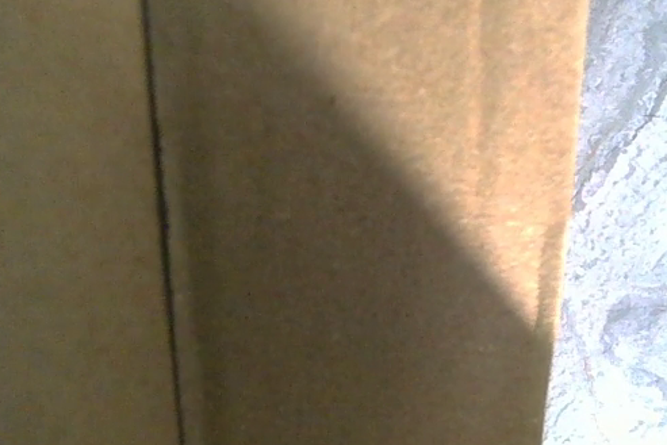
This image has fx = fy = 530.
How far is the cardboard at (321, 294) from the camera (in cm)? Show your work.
True size: about 3.8 cm
Opposite edges: (175, 294), (556, 294)
Size in pixels = 556 - 175 = 381 px
Depth = focal length * true size / size in pixels = 530 * 3.8 / 381 = 5.3 cm
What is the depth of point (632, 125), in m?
0.168
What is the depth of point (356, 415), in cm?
5.5
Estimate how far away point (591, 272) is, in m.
0.180
